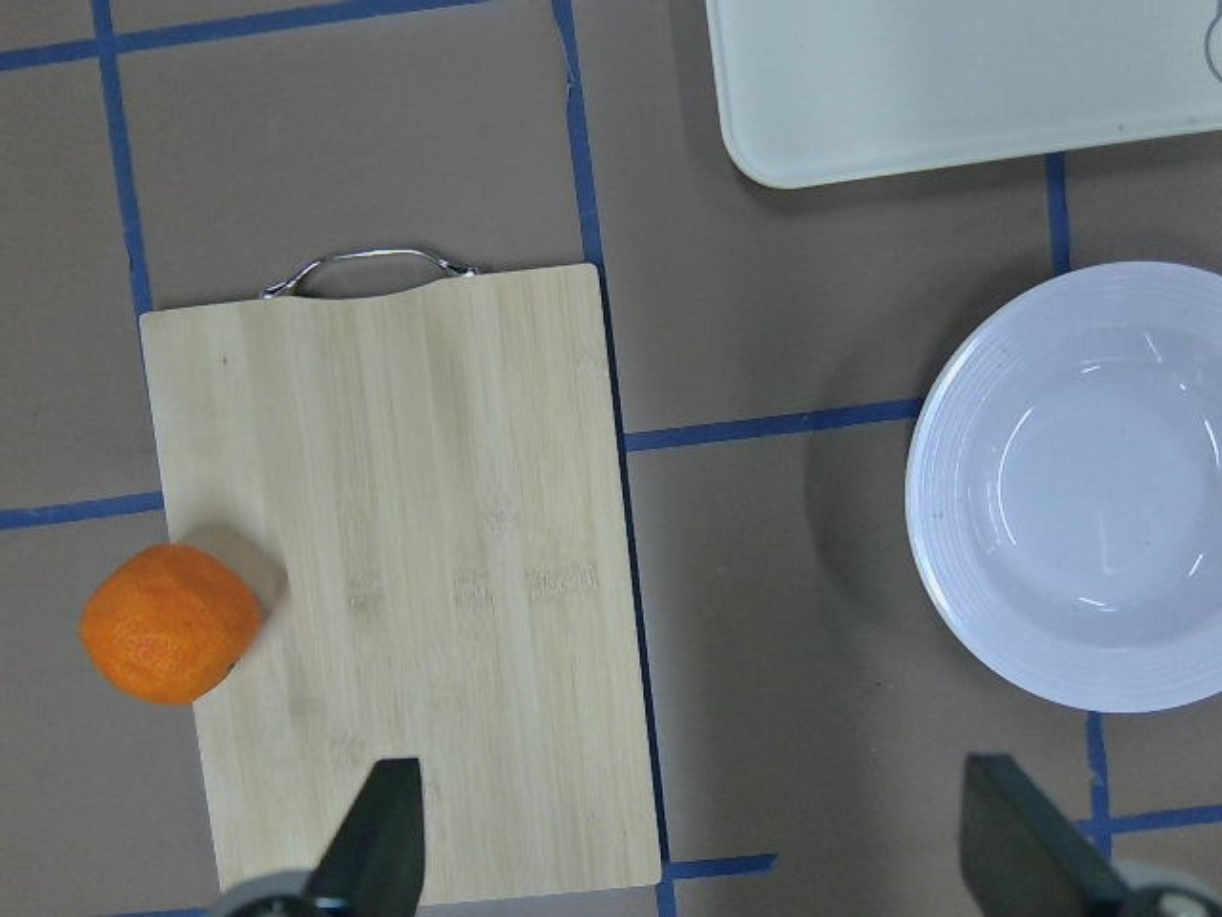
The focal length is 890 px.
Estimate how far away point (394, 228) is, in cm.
46.8
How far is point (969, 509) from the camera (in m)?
0.446
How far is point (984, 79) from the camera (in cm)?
44.8
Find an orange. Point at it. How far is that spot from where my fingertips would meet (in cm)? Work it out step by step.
Where the fingertips would meet: pixel (684, 779), depth ≈ 16.0 cm
Orange: pixel (172, 623), depth ≈ 41.6 cm
Forward = object depth − fingertip depth = 41.6 − 16.0 = 25.6 cm
Right of the fingertips ≈ -22.1 cm
Down from the fingertips ≈ 1.8 cm
Total distance = √(forward² + right² + down²) = √(25.6² + (-22.1)² + 1.8²) = 33.9 cm
